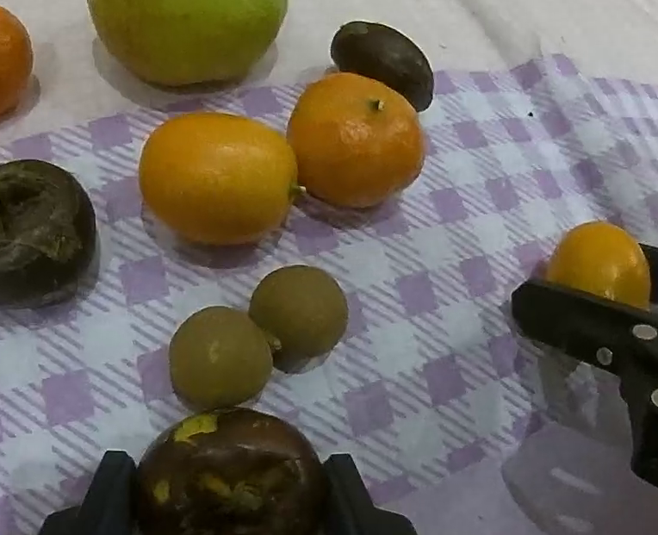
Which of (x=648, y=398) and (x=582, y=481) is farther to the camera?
(x=582, y=481)

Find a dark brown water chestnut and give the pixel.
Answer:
(229, 495)

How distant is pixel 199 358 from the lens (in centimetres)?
11.0

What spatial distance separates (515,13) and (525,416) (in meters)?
0.18

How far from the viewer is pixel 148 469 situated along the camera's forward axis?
100mm

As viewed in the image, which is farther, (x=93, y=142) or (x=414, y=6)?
(x=414, y=6)

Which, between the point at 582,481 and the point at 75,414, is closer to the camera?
the point at 75,414

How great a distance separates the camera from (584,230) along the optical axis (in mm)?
152

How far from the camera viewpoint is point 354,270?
151 mm

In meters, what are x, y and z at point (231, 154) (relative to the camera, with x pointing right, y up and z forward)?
(-0.022, 0.027, 0.122)

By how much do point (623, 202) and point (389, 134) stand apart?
0.385ft

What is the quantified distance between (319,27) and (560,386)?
0.16 m

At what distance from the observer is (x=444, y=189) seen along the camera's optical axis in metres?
0.17

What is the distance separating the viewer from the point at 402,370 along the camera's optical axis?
0.14 m

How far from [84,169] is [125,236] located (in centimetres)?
2.6

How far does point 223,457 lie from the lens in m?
0.10

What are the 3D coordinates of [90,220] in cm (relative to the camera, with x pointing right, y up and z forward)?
(-5.8, 1.3, 12.2)

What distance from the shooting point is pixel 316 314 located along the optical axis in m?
0.12
